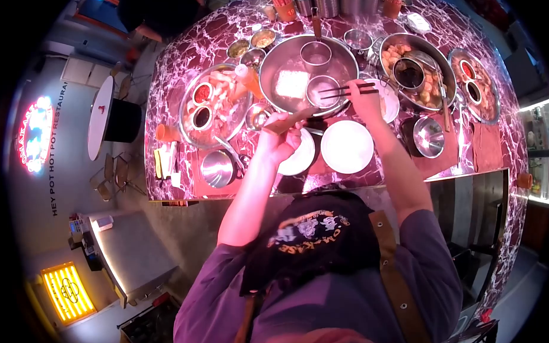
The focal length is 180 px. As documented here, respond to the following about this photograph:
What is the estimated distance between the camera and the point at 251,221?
0.392 metres

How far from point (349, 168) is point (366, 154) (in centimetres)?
7.7

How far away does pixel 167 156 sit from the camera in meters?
0.830

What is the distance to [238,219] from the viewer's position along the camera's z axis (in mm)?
394

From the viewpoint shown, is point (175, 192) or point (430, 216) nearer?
point (430, 216)

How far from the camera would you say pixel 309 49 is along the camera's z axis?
2.096 ft

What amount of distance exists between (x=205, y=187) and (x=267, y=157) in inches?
20.19

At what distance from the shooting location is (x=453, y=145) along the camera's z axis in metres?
0.476

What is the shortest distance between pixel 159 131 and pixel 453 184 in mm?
2172

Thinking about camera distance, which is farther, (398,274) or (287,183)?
(287,183)

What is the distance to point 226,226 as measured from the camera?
0.400 metres

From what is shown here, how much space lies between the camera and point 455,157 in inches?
18.90

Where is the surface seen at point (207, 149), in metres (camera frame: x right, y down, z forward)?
(-0.311, -0.101, 0.797)

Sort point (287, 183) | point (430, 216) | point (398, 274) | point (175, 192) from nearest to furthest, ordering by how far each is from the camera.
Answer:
1. point (398, 274)
2. point (430, 216)
3. point (287, 183)
4. point (175, 192)

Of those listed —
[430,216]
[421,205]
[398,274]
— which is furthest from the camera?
[421,205]

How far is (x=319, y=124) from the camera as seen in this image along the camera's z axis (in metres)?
0.640

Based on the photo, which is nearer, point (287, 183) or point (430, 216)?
point (430, 216)

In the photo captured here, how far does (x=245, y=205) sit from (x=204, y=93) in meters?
0.689

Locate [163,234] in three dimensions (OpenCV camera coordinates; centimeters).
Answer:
(-152.2, 83.0, 203.0)

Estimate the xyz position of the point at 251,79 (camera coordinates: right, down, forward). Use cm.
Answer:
(-8.2, -31.6, 56.9)

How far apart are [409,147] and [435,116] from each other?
7.89 inches

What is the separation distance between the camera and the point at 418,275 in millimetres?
152

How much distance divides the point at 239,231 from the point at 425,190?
0.430 m
